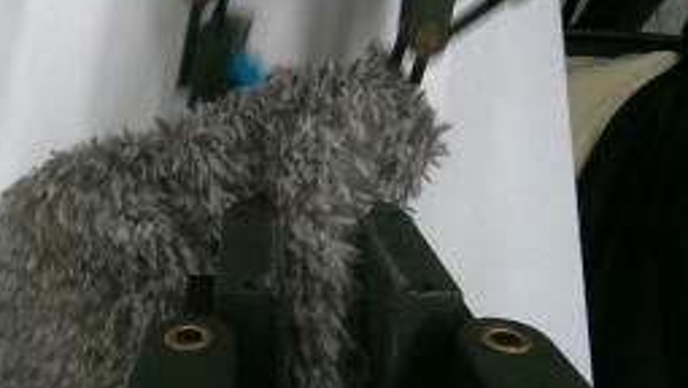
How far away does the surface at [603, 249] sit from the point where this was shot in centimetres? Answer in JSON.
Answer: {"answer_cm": 30.0}
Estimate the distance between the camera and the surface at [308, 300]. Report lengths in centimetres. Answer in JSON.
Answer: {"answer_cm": 8.7}
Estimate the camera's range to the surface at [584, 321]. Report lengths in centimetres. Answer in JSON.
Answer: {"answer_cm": 19.4}
